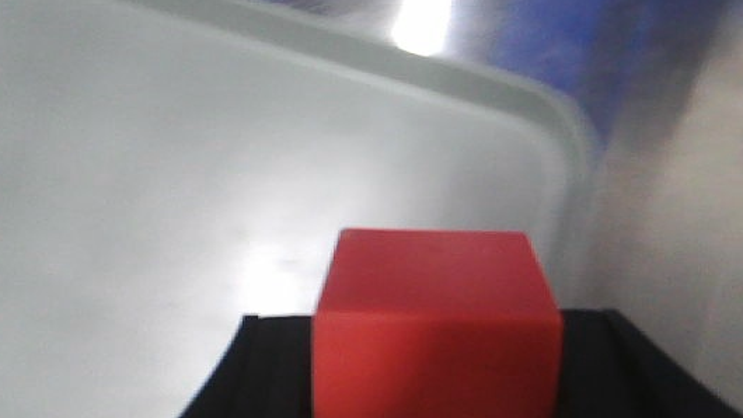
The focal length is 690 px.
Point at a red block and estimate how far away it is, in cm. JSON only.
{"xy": [439, 323], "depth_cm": 8.7}
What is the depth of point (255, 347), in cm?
9.6
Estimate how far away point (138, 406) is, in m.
0.229
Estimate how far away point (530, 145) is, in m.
0.244
